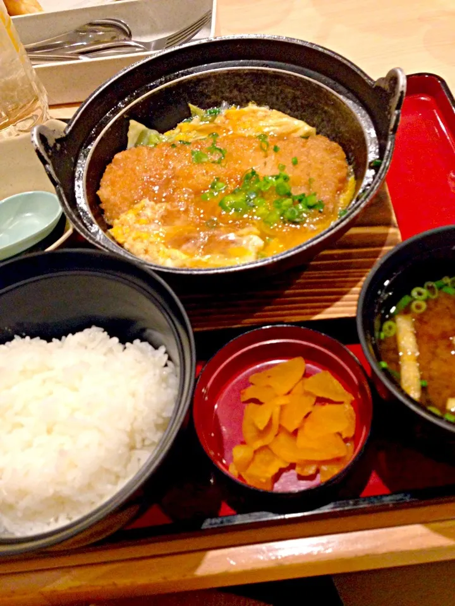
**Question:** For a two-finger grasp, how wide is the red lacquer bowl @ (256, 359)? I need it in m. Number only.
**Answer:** 0.088

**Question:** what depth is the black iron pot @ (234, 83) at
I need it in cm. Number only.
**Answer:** 40.3

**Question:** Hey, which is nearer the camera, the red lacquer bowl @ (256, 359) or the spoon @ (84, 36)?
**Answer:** red lacquer bowl

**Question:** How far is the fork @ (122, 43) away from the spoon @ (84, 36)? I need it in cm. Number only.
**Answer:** 4.0

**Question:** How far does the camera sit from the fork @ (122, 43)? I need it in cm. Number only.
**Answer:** 46.6

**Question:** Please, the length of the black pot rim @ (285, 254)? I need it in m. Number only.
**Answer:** 0.168

